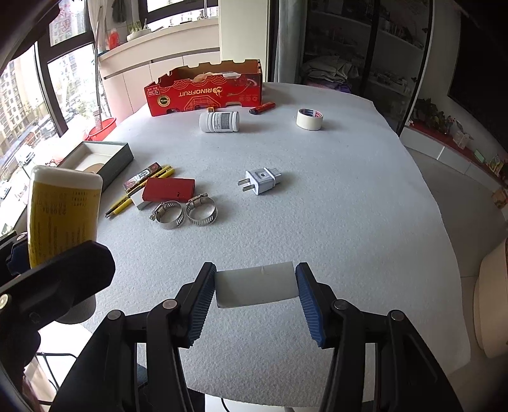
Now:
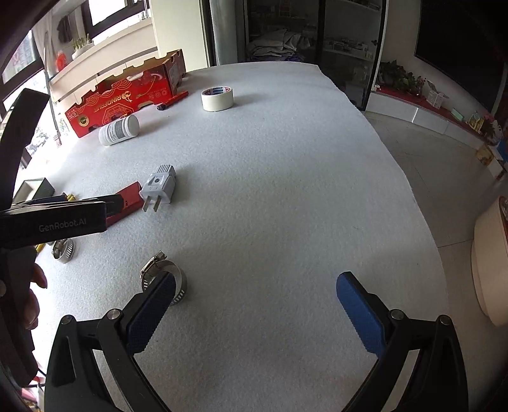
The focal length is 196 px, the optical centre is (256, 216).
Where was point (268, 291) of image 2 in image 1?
[371, 261]
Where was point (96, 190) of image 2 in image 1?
[205, 168]
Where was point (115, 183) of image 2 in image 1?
[229, 168]
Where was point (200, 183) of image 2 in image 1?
[317, 185]
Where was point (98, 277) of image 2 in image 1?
[229, 244]
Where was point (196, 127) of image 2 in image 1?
[297, 139]
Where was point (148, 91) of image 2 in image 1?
[240, 92]
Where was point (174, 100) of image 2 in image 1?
[264, 108]
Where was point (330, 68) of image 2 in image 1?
[372, 99]
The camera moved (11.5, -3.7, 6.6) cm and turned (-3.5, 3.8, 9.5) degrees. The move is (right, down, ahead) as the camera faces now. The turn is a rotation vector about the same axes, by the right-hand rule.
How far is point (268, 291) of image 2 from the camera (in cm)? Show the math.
In image 1: (371, 261)
Lens distortion: too large to triangulate
Depth by eye ≈ 13.4 cm
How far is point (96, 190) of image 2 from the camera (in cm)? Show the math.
In image 1: (205, 168)
Lens distortion: too large to triangulate
Depth by eye ≈ 20.2 cm
